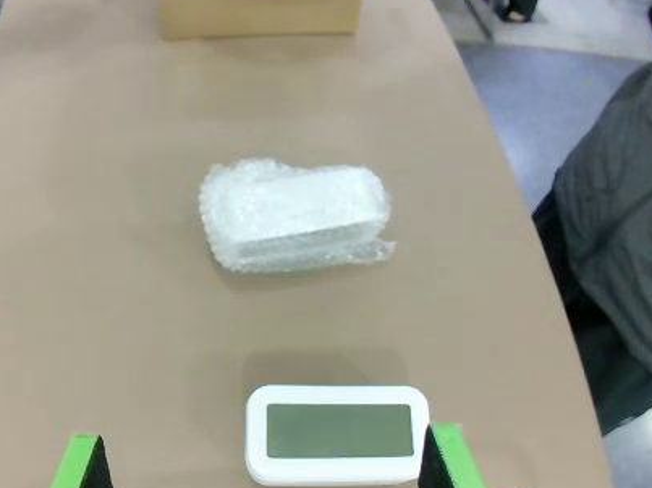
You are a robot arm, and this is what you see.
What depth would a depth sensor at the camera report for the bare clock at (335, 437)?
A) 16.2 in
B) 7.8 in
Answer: A) 16.2 in
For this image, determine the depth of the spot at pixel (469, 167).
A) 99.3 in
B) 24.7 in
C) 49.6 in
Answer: B) 24.7 in
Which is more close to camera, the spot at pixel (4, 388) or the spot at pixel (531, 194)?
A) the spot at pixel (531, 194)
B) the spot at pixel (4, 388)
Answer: B) the spot at pixel (4, 388)
